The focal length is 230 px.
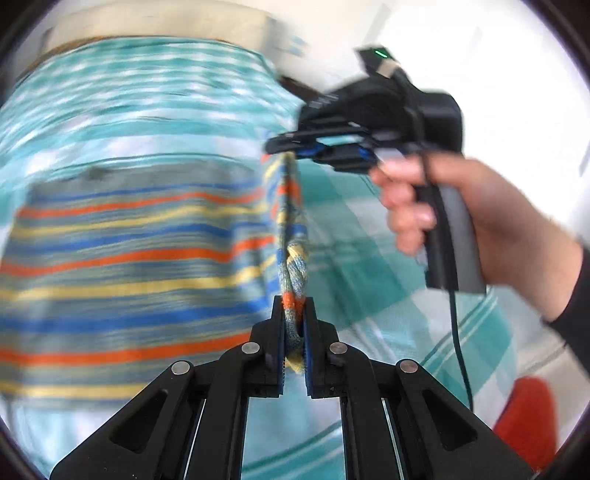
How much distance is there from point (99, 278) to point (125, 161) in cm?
20.3

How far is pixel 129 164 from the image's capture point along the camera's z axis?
10.26 inches

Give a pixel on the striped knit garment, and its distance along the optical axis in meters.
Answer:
[122,259], 0.181 meters

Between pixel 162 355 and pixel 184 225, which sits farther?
pixel 184 225

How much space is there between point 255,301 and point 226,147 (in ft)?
0.967

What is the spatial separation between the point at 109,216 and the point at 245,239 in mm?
170

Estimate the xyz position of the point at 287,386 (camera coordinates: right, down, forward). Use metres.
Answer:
(-0.003, 0.119, 0.167)

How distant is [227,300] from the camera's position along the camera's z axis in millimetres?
202

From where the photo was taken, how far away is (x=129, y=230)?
0.203m

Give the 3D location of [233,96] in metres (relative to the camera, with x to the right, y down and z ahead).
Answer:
(-0.196, -0.502, 0.635)

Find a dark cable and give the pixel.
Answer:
(459, 351)

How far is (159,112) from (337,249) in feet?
1.663

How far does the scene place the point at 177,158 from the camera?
303 mm

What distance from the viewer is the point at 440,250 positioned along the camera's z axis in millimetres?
140

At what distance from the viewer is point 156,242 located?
8.24 inches

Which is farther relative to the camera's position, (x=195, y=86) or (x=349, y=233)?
(x=195, y=86)

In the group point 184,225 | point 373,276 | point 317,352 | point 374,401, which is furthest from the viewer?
point 373,276

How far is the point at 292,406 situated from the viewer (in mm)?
155

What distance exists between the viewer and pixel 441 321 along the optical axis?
0.909ft
